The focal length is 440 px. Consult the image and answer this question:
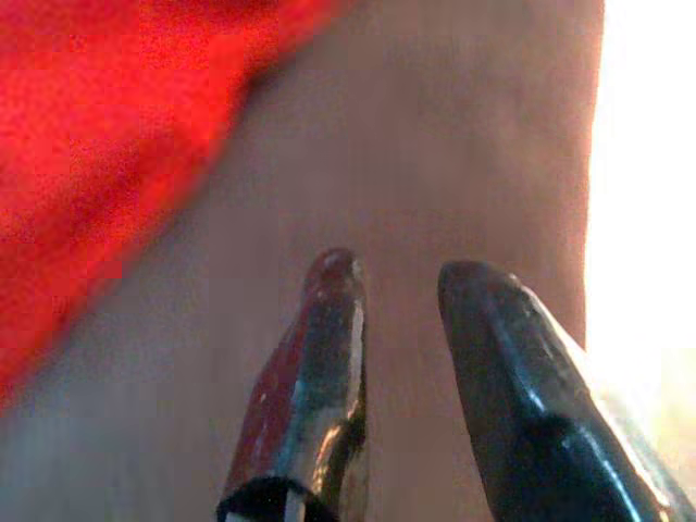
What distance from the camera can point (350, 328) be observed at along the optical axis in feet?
0.23

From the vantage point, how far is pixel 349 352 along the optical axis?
0.214 ft

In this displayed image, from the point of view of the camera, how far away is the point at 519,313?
0.07m

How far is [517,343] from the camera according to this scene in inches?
2.54

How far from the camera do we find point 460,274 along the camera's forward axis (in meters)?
0.08

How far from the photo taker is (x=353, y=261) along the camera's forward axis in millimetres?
93

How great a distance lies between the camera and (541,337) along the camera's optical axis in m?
0.06

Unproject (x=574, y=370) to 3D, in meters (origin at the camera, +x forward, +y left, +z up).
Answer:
(0.058, -0.029, -0.015)

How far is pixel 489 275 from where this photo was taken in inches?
2.93

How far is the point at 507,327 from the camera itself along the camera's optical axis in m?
0.07
